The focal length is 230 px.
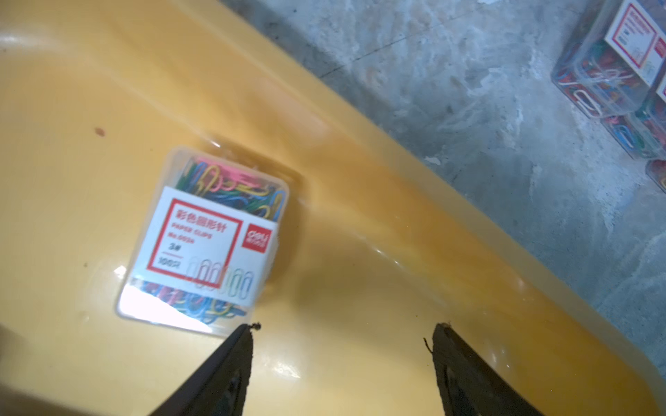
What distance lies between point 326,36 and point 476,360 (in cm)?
15.6

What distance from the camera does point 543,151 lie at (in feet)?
0.545

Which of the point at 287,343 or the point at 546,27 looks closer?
the point at 287,343

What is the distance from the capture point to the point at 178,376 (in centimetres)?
11.6

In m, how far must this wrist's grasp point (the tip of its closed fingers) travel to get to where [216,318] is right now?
0.051

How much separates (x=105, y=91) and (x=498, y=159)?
223 mm

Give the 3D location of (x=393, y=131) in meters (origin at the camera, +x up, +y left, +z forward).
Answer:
(0.042, -0.033, 0.142)

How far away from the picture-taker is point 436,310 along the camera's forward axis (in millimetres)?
148

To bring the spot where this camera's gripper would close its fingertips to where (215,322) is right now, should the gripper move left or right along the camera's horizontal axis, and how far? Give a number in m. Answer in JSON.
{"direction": "left", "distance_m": 0.050}

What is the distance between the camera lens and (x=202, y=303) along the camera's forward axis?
93mm

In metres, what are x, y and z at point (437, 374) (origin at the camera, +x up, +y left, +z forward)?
(-0.065, -0.041, 0.097)

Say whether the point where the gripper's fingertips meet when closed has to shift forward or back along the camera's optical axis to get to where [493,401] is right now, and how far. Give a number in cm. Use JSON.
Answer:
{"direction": "back", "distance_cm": 3.4}

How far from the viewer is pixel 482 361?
0.074 m

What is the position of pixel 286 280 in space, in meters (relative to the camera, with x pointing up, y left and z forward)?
(-0.038, 0.028, 0.128)

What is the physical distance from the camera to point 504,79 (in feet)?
0.519

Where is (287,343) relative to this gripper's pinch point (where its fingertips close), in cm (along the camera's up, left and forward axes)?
(-2.0, 2.9, 3.3)

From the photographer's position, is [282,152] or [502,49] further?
[502,49]

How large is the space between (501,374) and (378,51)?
8.02 inches

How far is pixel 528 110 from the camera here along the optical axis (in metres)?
0.163

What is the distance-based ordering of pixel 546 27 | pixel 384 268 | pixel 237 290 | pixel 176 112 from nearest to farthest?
1. pixel 237 290
2. pixel 176 112
3. pixel 384 268
4. pixel 546 27

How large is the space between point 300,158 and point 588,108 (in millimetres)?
212

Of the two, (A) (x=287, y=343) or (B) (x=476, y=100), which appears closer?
(A) (x=287, y=343)

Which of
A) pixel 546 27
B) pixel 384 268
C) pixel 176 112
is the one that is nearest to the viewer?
pixel 176 112

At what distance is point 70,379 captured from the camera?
106 mm

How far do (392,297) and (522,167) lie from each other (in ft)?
0.406

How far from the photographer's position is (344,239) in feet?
0.441

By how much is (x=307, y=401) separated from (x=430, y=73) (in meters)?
0.196
